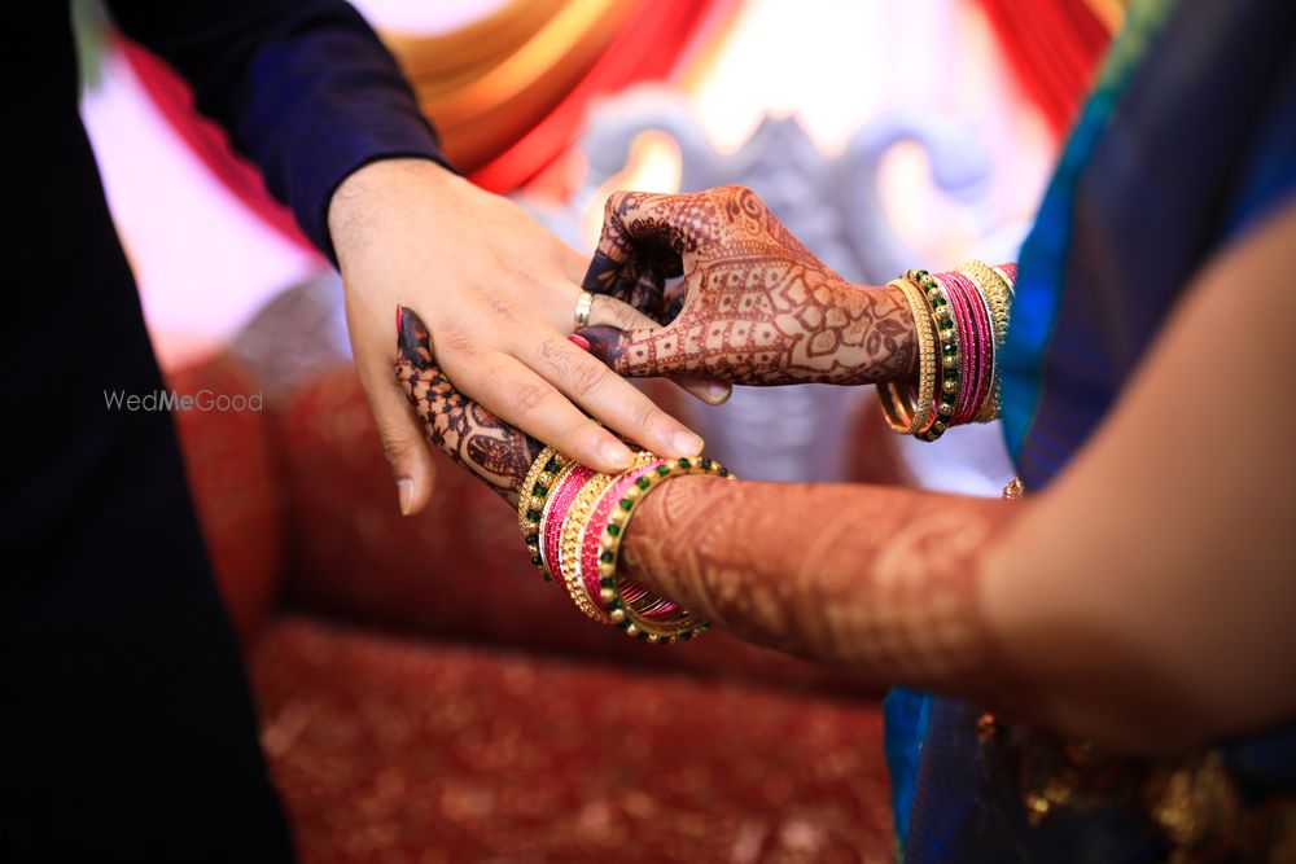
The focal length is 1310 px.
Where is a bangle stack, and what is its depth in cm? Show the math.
Position in the image: (595, 534)
Opposite edges: (548, 448), (660, 640)
Size in pixels = sqrt((660 - 548)^2 + (640 - 448)^2) = 222 px
Physical size ≈ 8.1 cm
Distance = focal length * physical size / size in pixels = 1310 * 8.1 / 222 = 47.8 cm
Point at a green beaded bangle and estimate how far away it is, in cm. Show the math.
Position in the image: (613, 551)
Opposite edges: (634, 636), (662, 463)
Size in pixels = sqrt((662 - 634)^2 + (636 - 463)^2) = 175 px
Physical size ≈ 6.3 cm
Distance = focal length * physical size / size in pixels = 1310 * 6.3 / 175 = 47.2 cm
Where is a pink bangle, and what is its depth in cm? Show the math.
Position in the image: (598, 534)
Opposite edges: (600, 608), (617, 478)
Size in pixels = sqrt((617 - 600)^2 + (608 - 478)^2) = 131 px
Physical size ≈ 4.6 cm
Distance = focal length * physical size / size in pixels = 1310 * 4.6 / 131 = 46.0 cm
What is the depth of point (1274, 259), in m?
0.317
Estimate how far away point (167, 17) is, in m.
0.623
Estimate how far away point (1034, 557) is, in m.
0.349
